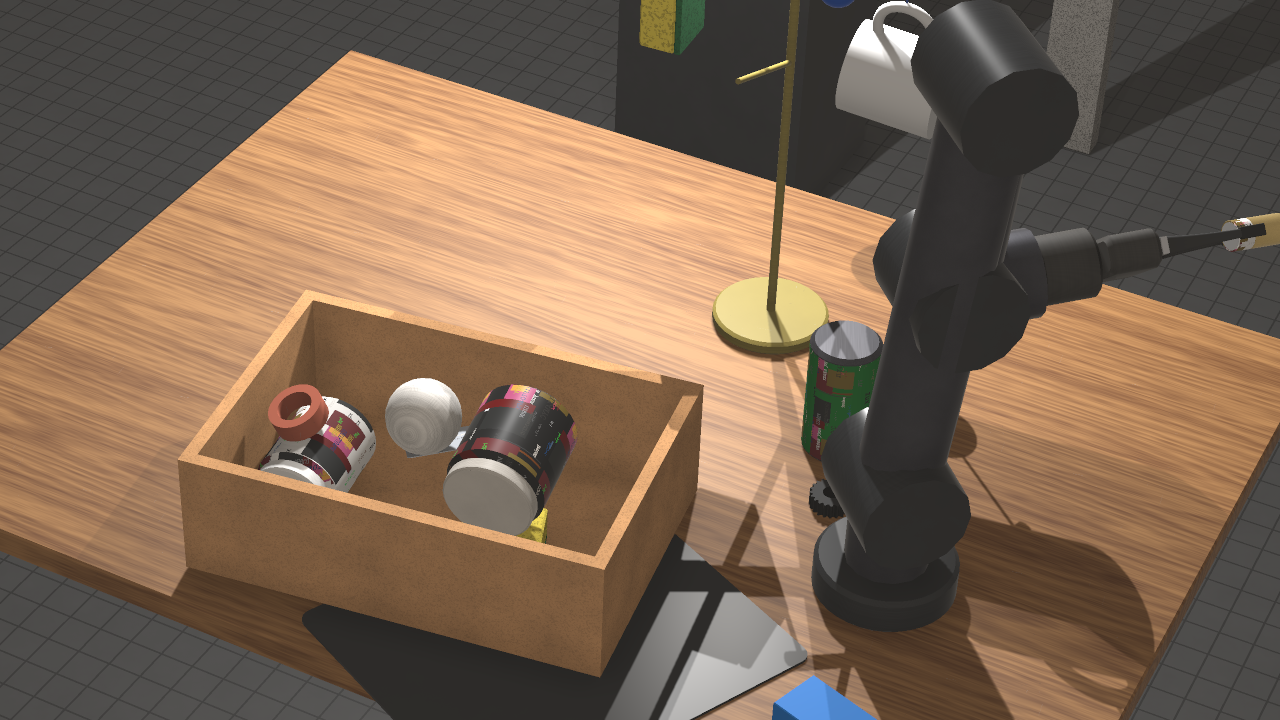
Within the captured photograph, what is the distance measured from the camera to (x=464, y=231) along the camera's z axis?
9.477 feet

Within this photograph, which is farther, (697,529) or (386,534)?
(697,529)

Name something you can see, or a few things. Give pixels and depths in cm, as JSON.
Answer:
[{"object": "mug", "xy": [885, 74], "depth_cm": 253.1}, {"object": "jar", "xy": [509, 459], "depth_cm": 236.9}]

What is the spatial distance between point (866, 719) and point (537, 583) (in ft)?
0.95

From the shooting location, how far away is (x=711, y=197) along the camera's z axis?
2.95m

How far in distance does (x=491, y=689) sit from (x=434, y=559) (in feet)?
0.39

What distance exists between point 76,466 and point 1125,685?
949mm

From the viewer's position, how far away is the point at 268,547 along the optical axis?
7.946 ft

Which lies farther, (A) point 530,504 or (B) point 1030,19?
(B) point 1030,19

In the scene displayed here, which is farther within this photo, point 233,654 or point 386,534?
point 233,654

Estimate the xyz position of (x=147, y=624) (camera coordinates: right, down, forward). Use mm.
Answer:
(-618, 332, 3586)

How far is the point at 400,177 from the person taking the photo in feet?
9.72

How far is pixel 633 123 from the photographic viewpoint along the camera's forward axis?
171.39 inches

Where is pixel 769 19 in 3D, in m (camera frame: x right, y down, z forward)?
(0.187, -0.492, 4.130)

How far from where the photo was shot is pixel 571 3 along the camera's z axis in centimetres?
483.0

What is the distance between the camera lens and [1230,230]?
2333 millimetres

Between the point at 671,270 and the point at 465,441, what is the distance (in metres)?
0.51

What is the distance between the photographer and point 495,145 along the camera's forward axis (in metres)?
3.02
